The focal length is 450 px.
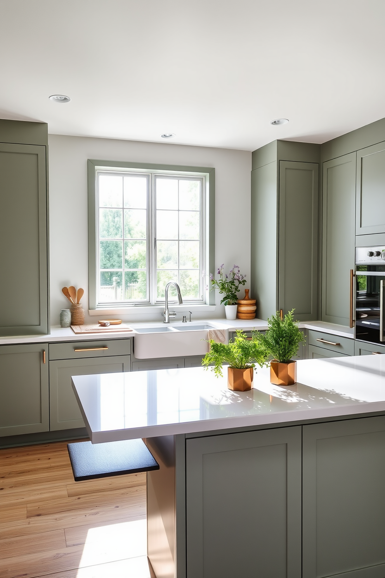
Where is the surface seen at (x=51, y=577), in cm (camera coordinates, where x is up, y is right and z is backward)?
(-133, -65, -207)

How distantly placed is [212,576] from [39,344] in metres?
2.42

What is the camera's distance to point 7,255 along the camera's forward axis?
360 cm

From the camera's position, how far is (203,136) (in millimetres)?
4148

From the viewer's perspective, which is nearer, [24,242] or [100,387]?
[100,387]

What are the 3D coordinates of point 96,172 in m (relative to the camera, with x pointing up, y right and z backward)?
(1.13, -0.93, -4.31)

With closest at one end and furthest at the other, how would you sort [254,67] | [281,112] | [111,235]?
[254,67] < [281,112] < [111,235]

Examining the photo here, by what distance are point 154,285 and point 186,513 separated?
10.2 feet

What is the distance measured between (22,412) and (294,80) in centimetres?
314

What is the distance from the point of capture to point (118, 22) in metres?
2.18

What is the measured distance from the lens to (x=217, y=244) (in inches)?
186

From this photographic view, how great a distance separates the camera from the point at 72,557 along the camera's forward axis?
2.21 m

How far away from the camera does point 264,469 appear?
5.44 feet

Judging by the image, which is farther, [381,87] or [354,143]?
[354,143]

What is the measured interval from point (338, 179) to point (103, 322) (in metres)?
2.54

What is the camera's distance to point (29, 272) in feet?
12.0

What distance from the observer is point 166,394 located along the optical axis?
180 cm

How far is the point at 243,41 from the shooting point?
236 centimetres

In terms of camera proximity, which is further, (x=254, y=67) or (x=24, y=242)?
(x=24, y=242)

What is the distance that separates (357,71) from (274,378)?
78.6 inches

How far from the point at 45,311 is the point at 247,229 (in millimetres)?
2289

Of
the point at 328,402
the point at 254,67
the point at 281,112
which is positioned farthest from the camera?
the point at 281,112

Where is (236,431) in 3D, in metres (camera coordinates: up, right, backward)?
(-0.51, 0.16, -1.60)
